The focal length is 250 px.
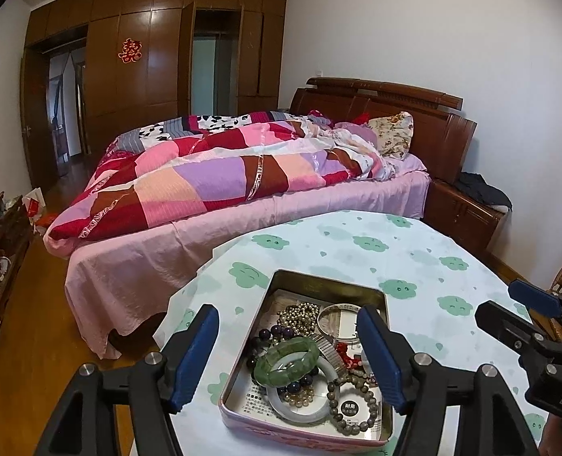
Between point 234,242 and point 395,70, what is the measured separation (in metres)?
2.166

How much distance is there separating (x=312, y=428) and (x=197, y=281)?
0.862 ft

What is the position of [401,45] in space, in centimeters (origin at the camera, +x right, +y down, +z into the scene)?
(102.1, -161.5, 153.5)

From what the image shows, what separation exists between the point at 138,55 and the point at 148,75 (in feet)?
1.065

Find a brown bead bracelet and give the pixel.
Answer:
(355, 402)

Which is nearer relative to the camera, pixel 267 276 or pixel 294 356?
pixel 294 356

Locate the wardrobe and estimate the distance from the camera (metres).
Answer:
(141, 65), 2.163 metres

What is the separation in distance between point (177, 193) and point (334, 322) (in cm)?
67.7

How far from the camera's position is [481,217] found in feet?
3.631

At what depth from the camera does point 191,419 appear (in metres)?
0.173

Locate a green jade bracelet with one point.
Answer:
(286, 359)

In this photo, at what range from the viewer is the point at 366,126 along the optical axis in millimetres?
1702

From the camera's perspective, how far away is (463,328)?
0.280 m

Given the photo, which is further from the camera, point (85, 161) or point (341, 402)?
point (85, 161)

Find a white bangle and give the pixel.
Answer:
(299, 417)

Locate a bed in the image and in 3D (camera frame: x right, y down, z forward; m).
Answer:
(243, 174), at (-0.140, -0.199, 0.908)

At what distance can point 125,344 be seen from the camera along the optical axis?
2.654ft

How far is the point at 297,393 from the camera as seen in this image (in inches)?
8.12

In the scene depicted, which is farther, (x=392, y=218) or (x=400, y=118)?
(x=400, y=118)

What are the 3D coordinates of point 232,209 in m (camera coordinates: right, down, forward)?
(-0.173, -0.066, 0.869)

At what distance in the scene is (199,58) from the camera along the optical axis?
3.075m

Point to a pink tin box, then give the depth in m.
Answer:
(326,282), 0.315 m

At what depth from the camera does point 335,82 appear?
7.171 feet
